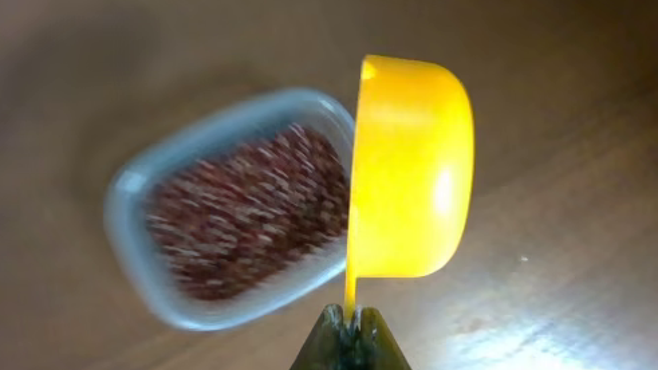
Is it pixel (110, 335) or pixel (655, 205) that's closer to the camera?
[A] pixel (655, 205) [B] pixel (110, 335)
[B]
Guess how far pixel (633, 227) is from the lens.
[A] 19.5 cm [B] 38.4 cm
[B]
depth from camera for pixel (530, 337)
[A] 35.9 cm [B] 17.1 cm
[A]
What's farther from the viewpoint: pixel (300, 327) or pixel (428, 153)?
[A] pixel (428, 153) [B] pixel (300, 327)
[B]
